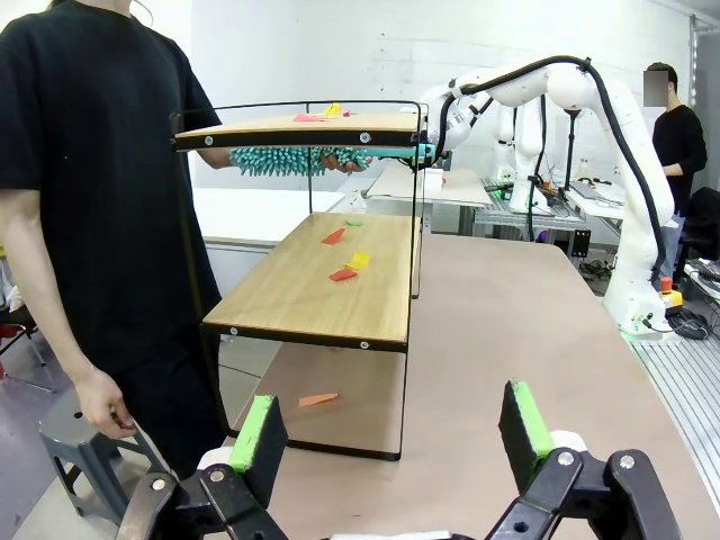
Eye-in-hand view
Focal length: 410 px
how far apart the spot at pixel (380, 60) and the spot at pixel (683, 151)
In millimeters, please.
2481 mm

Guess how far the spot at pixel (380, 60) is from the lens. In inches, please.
122 in

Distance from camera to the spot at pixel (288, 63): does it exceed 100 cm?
Yes

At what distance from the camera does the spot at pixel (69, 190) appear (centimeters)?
42 cm

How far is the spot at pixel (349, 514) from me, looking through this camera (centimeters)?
36 cm

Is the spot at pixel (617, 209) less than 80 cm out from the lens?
No

